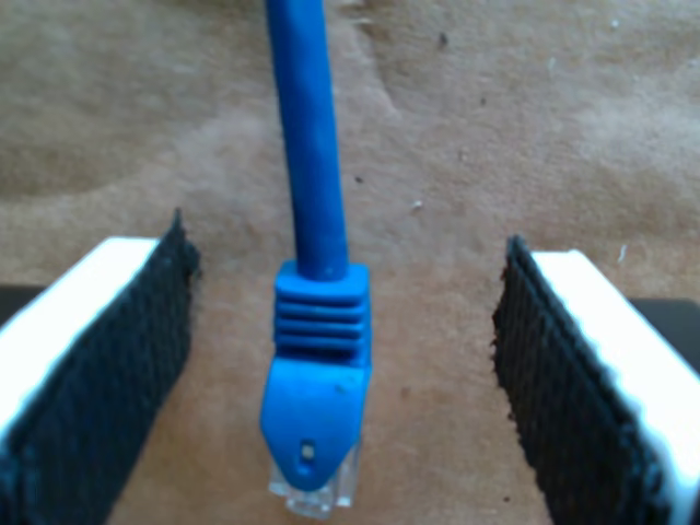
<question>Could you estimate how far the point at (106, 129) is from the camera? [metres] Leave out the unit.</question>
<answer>0.088</answer>
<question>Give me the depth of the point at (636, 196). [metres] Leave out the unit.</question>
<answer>0.095</answer>
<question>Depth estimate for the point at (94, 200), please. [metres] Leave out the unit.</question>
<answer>0.091</answer>
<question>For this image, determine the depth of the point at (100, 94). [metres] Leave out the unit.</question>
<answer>0.087</answer>
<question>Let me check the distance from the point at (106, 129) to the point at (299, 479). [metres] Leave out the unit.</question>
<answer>0.053</answer>
